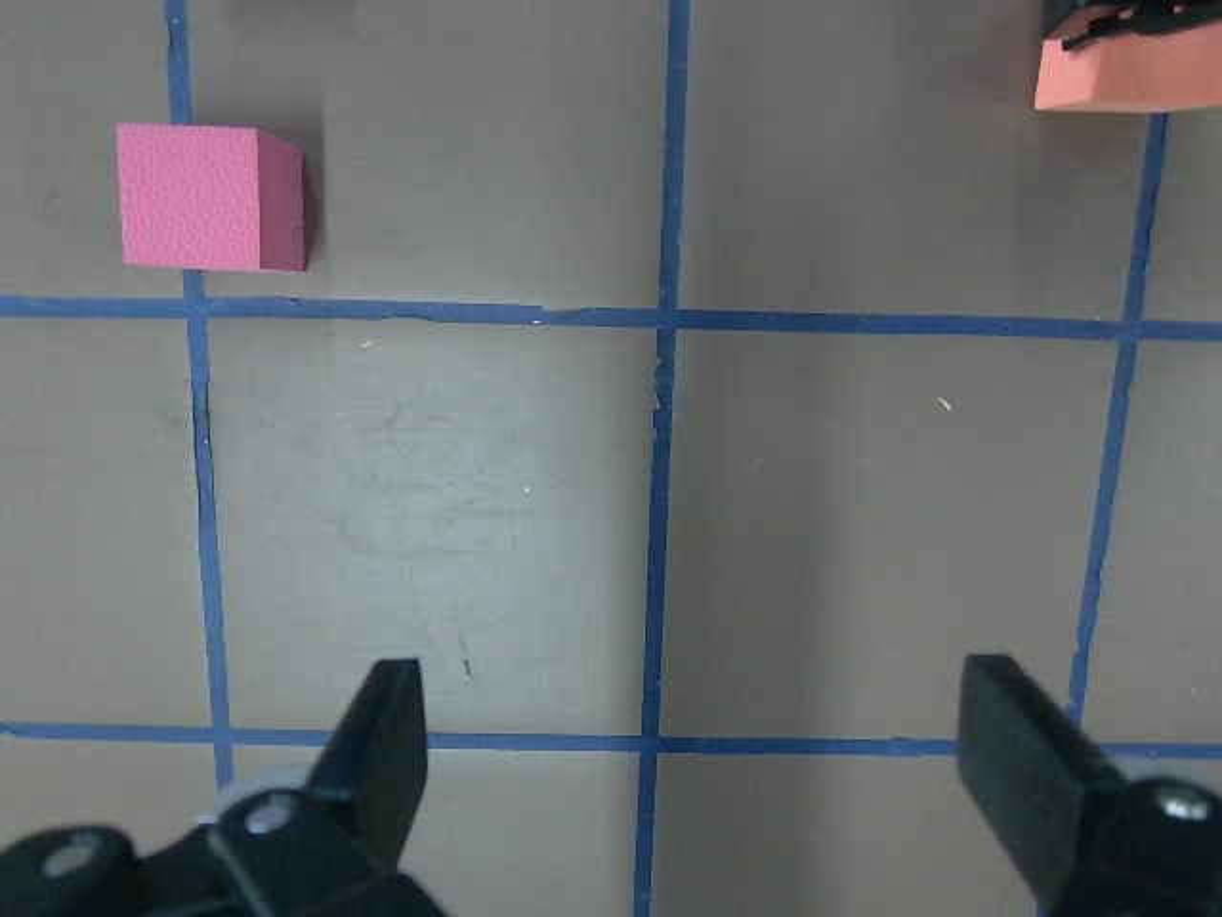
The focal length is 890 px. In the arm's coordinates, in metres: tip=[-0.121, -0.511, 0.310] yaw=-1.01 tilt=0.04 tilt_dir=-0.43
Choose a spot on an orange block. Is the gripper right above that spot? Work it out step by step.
Orange block: at (1127, 71)
Where the gripper would land: (642, 419)
Gap right in the image: about 0.207 m
Gap up in the image: about 0.155 m
Image right, in the arm's axes = (cos(yaw), sin(yaw)) = (cos(-1.01), sin(-1.01)) = (0.532, -0.847)
Image up, in the arm's axes = (-sin(yaw), cos(yaw)) = (0.847, 0.532)
Move = gap right * image right + gap up * image up = 0.207 * (0.532, -0.847) + 0.155 * (0.847, 0.532) = (0.241, -0.093) m
New position = tip + move = (-0.121, -0.511) + (0.241, -0.093) = (0.120, -0.604) m
Distance to move = sqrt(0.241^2 + (-0.093)^2) = 0.258 m
Lined up (within 0.02 m)? 0.258 >= 0.02, so no
